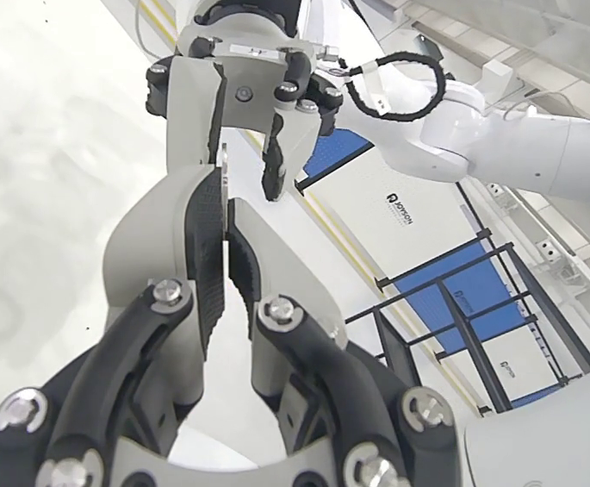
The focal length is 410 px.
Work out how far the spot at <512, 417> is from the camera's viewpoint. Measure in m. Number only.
0.398
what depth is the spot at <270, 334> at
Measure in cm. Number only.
8.8
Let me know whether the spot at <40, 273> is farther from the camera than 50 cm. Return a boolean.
False
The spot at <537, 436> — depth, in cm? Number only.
35.8
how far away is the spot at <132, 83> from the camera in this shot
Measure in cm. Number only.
50.6
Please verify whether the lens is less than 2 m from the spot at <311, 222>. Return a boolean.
False
